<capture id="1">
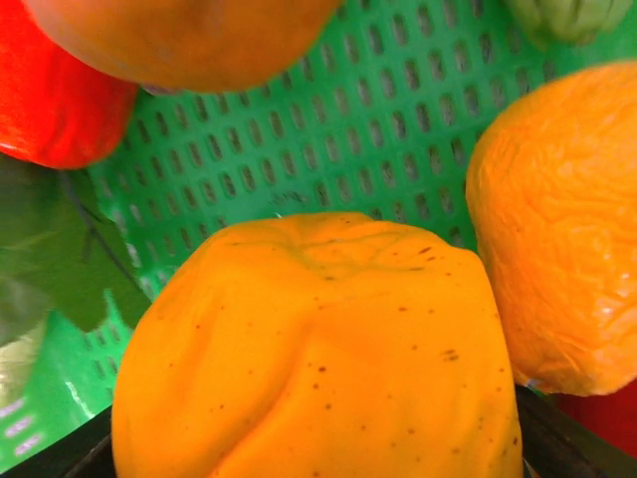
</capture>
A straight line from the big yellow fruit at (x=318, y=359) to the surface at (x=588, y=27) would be 81 millimeters long.
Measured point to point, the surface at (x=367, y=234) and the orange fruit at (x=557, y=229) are 37 millimeters apart.
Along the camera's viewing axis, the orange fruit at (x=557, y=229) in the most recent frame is 75 millimeters out.
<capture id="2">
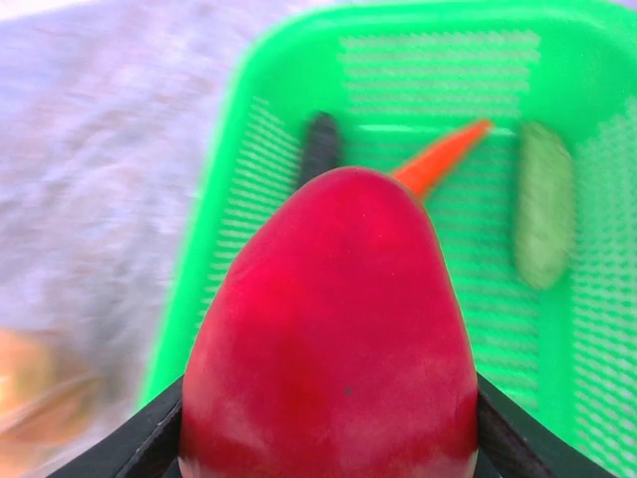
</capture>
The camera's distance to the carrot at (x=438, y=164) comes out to 292 millimeters.
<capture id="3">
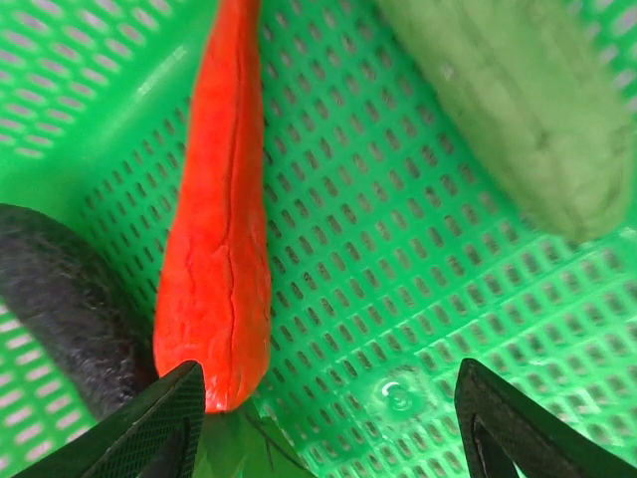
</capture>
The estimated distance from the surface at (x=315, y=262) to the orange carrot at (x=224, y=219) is 38 millimeters.
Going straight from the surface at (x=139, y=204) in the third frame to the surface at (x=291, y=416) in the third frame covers 106 millimeters.
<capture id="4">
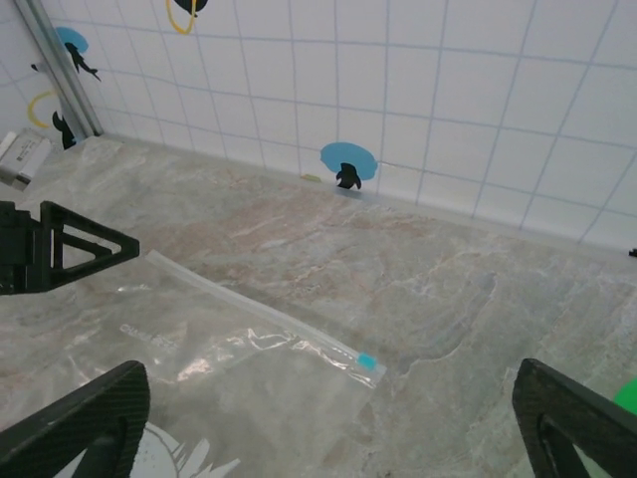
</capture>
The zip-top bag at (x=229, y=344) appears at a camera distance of 387 millimeters.
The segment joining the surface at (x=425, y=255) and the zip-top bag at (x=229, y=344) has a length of 241 millimeters.
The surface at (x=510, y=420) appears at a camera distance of 315 millimeters.
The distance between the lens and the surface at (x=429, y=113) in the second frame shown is 314 millimeters.
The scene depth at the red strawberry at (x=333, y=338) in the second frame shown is 63 millimeters.
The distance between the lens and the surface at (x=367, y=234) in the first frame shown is 86 millimeters.
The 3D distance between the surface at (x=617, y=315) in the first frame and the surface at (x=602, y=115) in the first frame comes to 38 millimeters.
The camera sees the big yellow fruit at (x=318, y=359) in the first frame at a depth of 60 millimeters.
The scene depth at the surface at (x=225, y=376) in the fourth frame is 361 millimeters.
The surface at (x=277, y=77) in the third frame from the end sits 281 millimeters from the camera.
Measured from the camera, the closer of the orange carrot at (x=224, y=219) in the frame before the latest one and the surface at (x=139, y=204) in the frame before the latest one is the orange carrot at (x=224, y=219) in the frame before the latest one.
